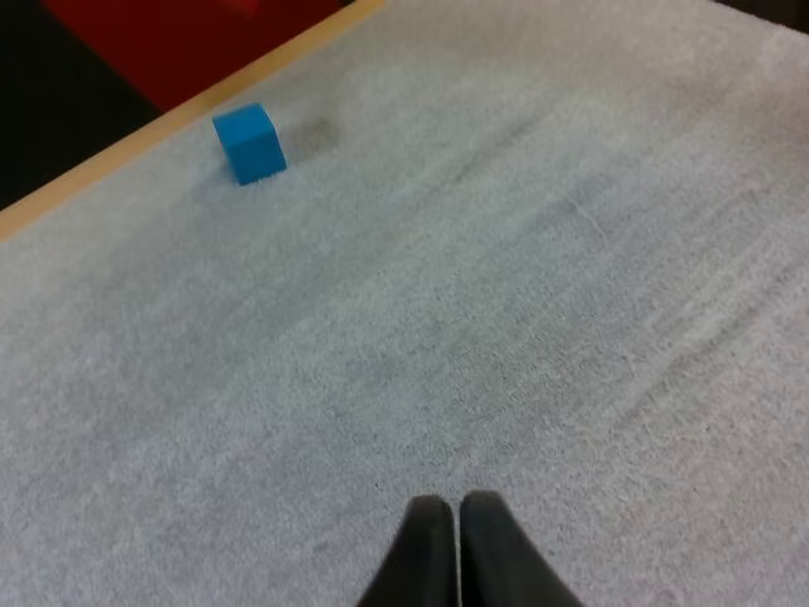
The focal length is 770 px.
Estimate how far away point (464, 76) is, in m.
0.652
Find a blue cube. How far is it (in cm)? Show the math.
Location: (245, 132)
Edges: (237, 109), (263, 177)
Size in pixels = sqrt((263 - 237)**2 + (177 - 109)**2) = 73 px
Real size ~ 5.3 cm
Depth = focal length * real size / size in pixels = 770 * 5.3 / 73 = 55.9 cm
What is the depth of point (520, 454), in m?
0.424
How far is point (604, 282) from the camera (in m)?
0.495
